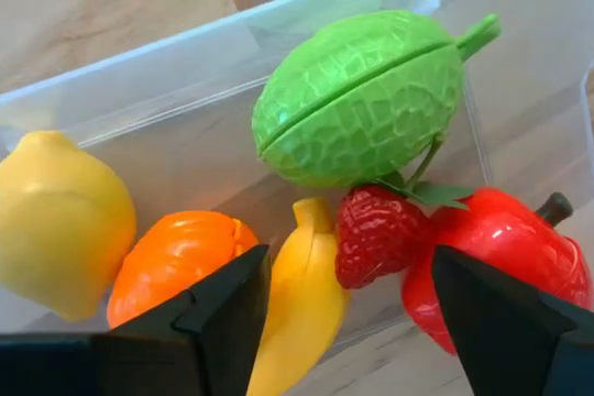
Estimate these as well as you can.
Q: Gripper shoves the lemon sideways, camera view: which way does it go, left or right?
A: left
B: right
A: A
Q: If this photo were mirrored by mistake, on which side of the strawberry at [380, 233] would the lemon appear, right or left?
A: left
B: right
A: B
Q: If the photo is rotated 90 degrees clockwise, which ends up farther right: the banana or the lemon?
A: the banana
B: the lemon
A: B
